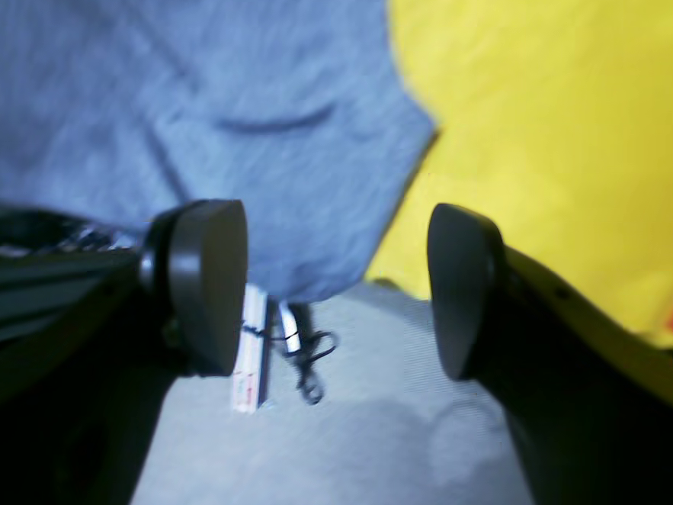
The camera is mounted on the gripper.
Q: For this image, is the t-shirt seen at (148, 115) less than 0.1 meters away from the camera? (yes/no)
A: no
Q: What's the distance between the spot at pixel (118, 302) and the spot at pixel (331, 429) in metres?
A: My estimate is 1.038 meters.
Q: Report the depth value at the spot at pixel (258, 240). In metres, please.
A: Somewhere near 0.253 meters.
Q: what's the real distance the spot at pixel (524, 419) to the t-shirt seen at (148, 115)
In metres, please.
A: I get 0.260 meters.
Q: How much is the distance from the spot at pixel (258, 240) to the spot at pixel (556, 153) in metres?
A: Approximately 0.174 meters.
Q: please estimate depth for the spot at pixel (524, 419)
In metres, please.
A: It's 0.078 meters away.
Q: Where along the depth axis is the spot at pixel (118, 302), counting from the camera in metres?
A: Looks like 0.075 meters.
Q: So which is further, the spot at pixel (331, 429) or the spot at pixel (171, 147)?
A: the spot at pixel (331, 429)
